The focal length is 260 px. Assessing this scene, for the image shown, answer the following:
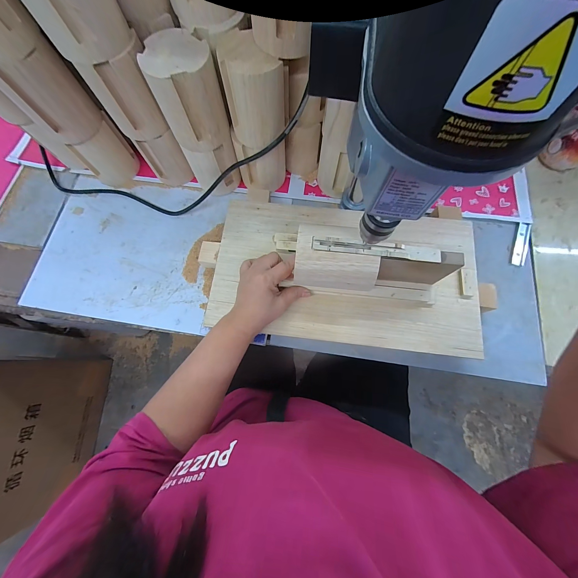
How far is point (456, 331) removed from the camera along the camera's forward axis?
1.168 ft

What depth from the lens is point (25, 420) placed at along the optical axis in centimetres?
71.4

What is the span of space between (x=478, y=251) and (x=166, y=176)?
54.8cm

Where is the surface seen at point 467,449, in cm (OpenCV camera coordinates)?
(65.2, 58.6, 93.4)

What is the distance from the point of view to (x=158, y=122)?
1.173 ft

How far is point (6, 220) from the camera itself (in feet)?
1.485

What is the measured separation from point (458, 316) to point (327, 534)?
32.5 cm

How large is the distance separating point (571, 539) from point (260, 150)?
0.466m

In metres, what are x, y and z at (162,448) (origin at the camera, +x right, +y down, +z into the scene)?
(-0.123, 0.155, 0.249)

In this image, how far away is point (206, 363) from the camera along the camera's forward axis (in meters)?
0.293

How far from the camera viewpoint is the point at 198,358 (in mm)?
298

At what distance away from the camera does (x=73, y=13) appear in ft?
0.808

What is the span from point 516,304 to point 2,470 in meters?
1.209

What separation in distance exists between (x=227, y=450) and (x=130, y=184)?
0.485m

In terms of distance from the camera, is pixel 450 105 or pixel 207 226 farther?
pixel 207 226

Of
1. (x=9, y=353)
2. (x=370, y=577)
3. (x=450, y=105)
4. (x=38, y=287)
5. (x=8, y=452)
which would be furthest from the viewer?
(x=9, y=353)

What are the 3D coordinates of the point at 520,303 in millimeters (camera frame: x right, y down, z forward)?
(358, 23, 396)

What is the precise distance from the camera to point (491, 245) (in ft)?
1.390

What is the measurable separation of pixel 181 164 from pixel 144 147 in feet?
0.180

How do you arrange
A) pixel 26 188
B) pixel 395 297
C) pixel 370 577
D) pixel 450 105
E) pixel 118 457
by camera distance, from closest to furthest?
pixel 450 105 → pixel 370 577 → pixel 118 457 → pixel 395 297 → pixel 26 188

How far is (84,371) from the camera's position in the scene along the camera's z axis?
0.923 metres

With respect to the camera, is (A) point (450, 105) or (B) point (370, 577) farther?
(B) point (370, 577)
